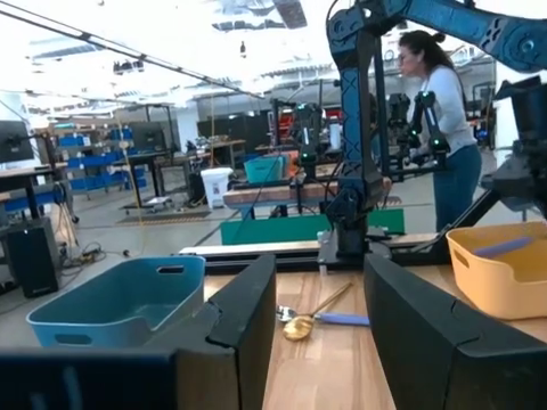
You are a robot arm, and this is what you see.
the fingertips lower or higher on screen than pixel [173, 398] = Higher
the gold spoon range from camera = 18.3 in
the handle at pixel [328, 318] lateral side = Right
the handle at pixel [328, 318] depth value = 18.8 in
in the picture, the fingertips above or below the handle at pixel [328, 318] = Above
